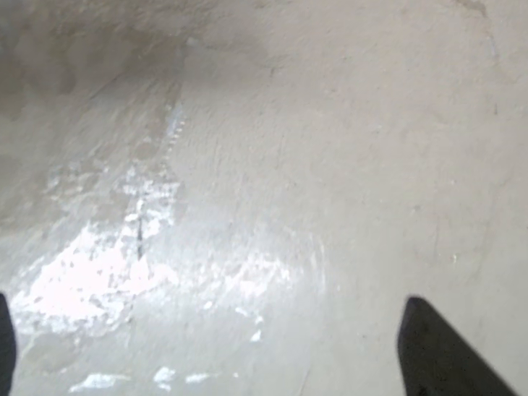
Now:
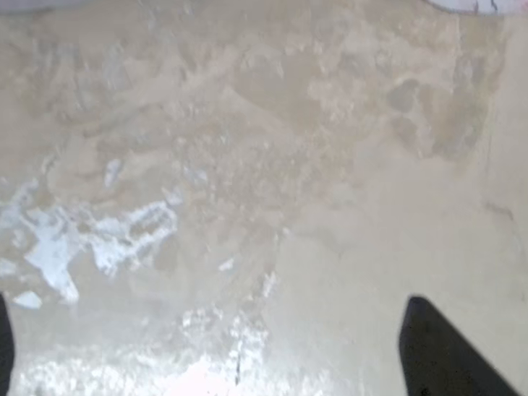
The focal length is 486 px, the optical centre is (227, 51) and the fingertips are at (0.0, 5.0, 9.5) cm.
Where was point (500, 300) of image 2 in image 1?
[470, 116]
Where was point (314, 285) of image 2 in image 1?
[238, 114]
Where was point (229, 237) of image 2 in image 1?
[106, 56]
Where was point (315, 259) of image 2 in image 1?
[238, 79]
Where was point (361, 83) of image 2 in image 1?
out of view
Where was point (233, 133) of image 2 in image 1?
out of view
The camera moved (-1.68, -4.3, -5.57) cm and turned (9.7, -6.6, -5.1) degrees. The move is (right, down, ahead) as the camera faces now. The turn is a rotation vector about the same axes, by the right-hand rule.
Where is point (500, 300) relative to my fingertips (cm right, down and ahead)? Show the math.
Same point in image 1: (470, 116)
Lens distortion: small, but non-square pixels can throw off triangulation
Depth by eye ≈ 20.8 cm
Right of the camera ≈ 11.7 cm
Down from the camera ≈ 10.0 cm
Offset = (right, down, depth) - fingertips = (11.7, 10.0, 20.8) - (0.0, 5.0, 9.5) = (11.7, 5.0, 11.3) cm
If I closed now, would that point be between the fingertips? no
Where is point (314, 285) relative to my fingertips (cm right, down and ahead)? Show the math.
Same point in image 1: (238, 114)
Lens distortion: small, but non-square pixels can throw off triangulation
Depth by eye ≈ 18.2 cm
Right of the camera ≈ 3.3 cm
Down from the camera ≈ 8.2 cm
Offset = (right, down, depth) - fingertips = (3.3, 8.2, 18.2) - (0.0, 5.0, 9.5) = (3.3, 3.2, 8.7) cm
If I closed now, would that point be between the fingertips? no
